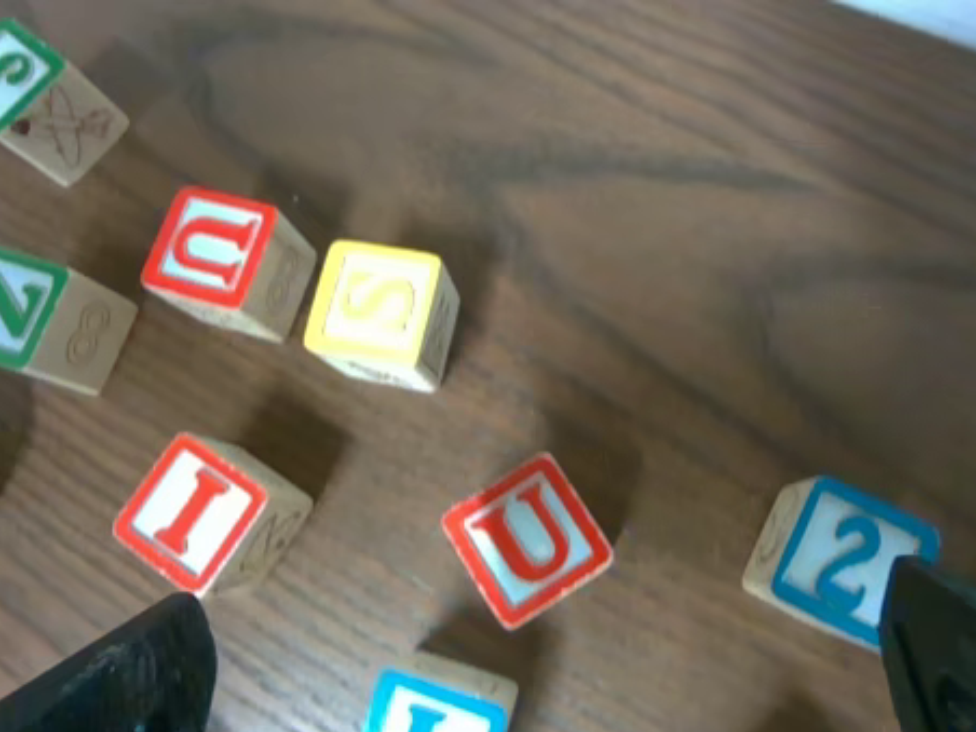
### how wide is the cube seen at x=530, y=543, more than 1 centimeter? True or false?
True

